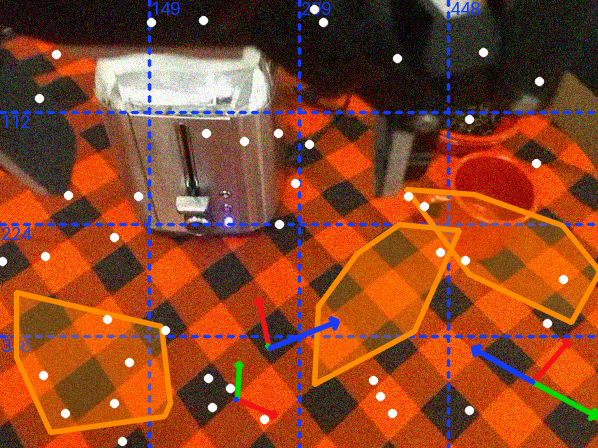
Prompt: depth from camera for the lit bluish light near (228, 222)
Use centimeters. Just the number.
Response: 53.9

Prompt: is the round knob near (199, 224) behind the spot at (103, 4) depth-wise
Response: Yes

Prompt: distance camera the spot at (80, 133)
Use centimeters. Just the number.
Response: 65.1

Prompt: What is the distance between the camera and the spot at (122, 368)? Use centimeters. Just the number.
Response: 49.6

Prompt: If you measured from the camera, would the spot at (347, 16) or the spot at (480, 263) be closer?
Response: spot at (347, 16)

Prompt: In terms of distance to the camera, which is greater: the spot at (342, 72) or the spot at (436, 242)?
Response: spot at (436, 242)

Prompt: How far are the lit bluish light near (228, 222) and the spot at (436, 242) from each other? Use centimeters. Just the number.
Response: 22.7

